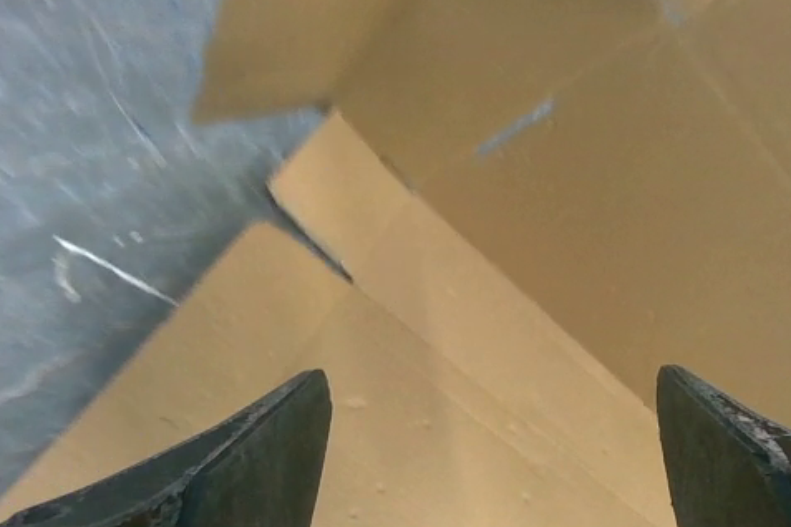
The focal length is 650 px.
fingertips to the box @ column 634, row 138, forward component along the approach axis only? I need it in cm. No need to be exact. 15 cm
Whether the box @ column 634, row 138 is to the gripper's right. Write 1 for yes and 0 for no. 1
